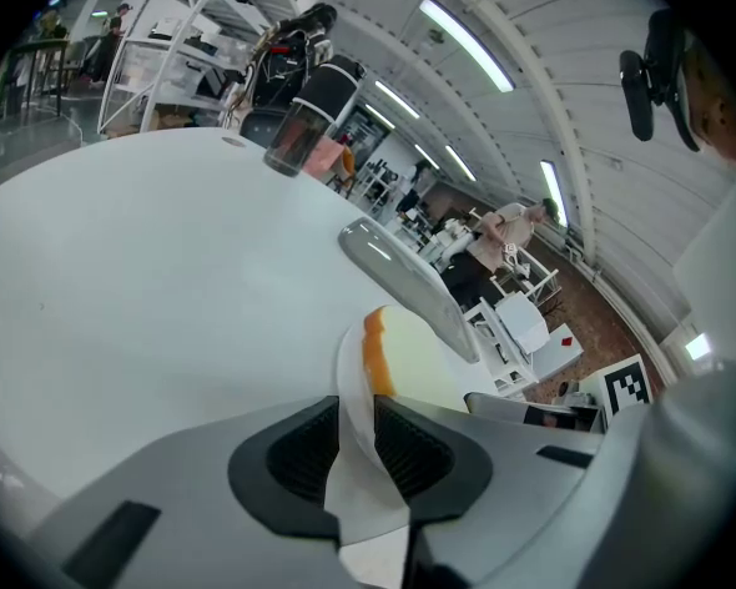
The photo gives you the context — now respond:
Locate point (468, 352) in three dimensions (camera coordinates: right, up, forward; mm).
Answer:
(202, -115, 345)

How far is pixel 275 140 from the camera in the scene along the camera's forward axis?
28.0 cm

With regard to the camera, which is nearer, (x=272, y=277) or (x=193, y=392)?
(x=193, y=392)

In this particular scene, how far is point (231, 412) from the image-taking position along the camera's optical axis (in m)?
0.073

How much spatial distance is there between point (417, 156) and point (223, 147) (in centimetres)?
698.9

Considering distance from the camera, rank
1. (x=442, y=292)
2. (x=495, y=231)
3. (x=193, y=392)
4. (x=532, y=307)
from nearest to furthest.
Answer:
(x=193, y=392) → (x=442, y=292) → (x=532, y=307) → (x=495, y=231)

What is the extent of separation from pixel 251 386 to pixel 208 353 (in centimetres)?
3.0

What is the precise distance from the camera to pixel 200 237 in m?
0.122

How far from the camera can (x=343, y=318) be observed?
7.02 inches

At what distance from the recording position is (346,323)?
17.6 cm

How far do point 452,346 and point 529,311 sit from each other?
4.182 feet

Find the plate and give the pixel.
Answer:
(353, 398)

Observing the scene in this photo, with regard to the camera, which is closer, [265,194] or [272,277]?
[272,277]

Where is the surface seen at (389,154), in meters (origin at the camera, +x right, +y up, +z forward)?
(0.732, 4.541, 5.302)

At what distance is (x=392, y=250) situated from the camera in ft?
1.463

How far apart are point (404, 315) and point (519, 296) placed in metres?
1.528

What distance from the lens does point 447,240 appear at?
323.1 cm

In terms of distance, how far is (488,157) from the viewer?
10.997 ft
